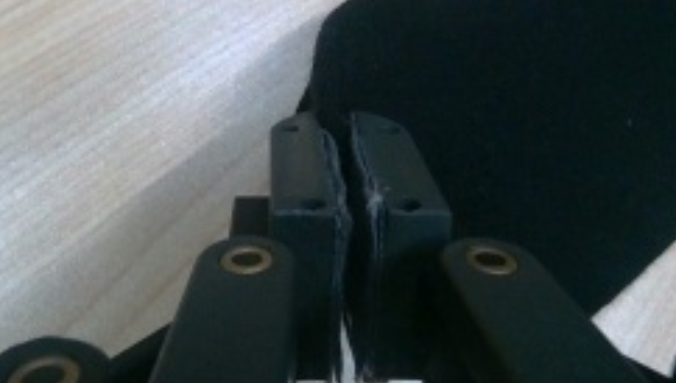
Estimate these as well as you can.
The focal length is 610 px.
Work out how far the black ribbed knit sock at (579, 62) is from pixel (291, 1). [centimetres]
Around 7.4 cm
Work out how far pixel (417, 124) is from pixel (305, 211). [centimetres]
Around 5.3 cm
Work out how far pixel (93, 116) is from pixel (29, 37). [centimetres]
Around 2.3 cm
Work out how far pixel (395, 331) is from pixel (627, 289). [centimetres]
Around 8.4 cm
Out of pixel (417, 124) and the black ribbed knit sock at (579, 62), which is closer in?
Pixel (417, 124)
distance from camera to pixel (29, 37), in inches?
Around 4.7 in
